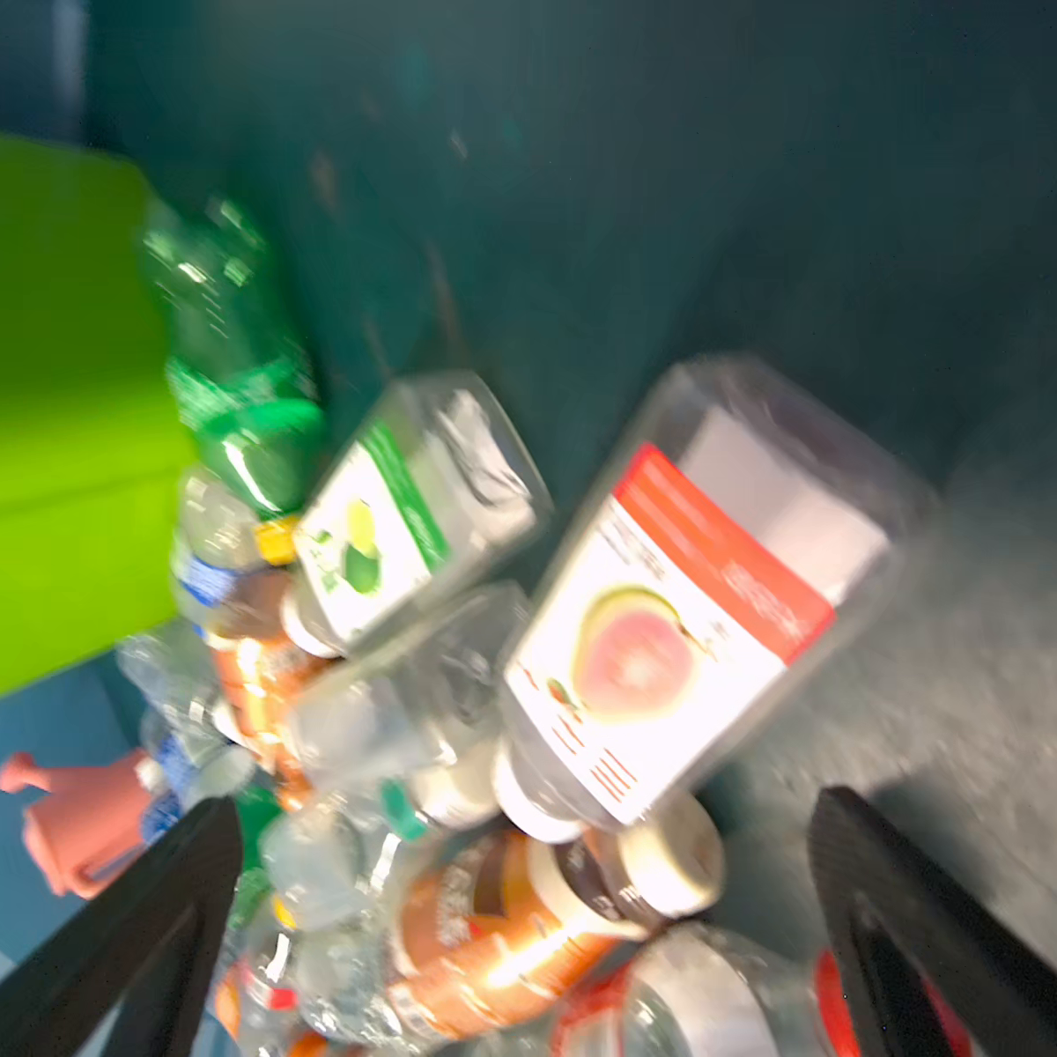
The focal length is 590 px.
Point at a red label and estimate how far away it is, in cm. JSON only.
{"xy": [751, 585], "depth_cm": 12.6}
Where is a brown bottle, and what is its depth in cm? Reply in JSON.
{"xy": [511, 922], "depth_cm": 20.8}
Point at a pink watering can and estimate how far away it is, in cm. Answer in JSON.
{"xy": [82, 838], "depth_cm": 63.4}
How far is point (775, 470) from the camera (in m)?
0.12
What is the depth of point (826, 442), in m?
0.13
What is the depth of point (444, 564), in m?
0.20
